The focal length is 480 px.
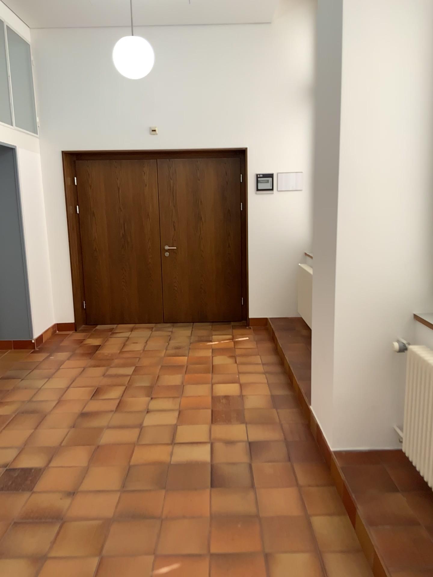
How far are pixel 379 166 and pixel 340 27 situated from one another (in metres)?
0.74

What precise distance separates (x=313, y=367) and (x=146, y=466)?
3.86 ft

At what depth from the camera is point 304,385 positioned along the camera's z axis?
397cm

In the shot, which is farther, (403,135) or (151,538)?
(403,135)

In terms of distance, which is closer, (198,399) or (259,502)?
(259,502)

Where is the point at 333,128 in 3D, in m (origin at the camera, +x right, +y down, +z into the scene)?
(0.64, -0.83, 2.60)

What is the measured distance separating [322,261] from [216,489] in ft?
4.74

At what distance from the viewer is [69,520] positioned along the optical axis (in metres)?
2.41

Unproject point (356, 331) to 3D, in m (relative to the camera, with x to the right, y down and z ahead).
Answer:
(0.81, 0.28, 2.75)

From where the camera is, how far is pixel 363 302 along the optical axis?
2.72 m

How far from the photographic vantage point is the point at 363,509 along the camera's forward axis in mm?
2281

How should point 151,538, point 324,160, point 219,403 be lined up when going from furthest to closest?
point 219,403 → point 324,160 → point 151,538

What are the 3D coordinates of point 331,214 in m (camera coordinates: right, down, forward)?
(0.66, -0.39, 2.74)

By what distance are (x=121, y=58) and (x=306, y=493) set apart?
3.74 m

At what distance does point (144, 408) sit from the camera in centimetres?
368

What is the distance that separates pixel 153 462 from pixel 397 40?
2.73m

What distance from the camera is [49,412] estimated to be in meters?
3.61

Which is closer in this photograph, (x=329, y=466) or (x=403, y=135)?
(x=403, y=135)

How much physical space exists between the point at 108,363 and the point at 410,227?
3.15 meters

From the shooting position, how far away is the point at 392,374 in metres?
2.79

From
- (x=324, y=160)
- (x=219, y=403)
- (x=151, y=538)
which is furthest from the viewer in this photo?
(x=219, y=403)

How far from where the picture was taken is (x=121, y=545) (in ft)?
7.33

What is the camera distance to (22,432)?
130 inches
